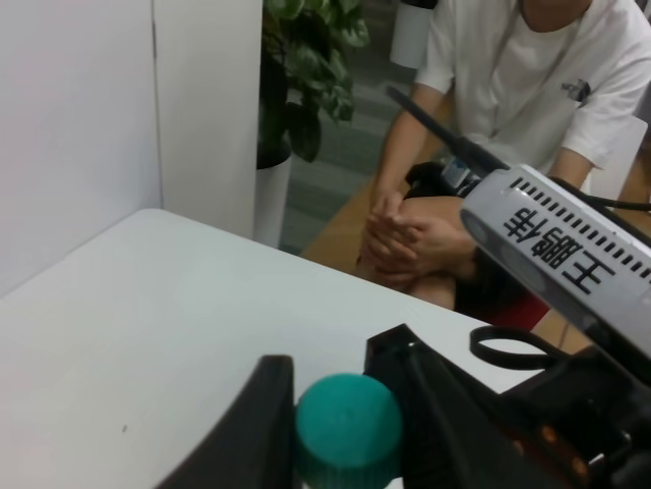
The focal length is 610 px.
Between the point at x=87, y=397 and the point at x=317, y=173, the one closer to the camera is the point at x=87, y=397.
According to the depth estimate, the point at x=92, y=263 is 69.5 cm from the camera.
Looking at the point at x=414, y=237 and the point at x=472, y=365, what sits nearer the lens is the point at x=472, y=365.
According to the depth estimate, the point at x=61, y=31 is 57.9 cm from the camera.
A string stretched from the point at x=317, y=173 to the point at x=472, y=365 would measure 199.9 cm.
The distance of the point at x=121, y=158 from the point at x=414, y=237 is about 43.8 cm.
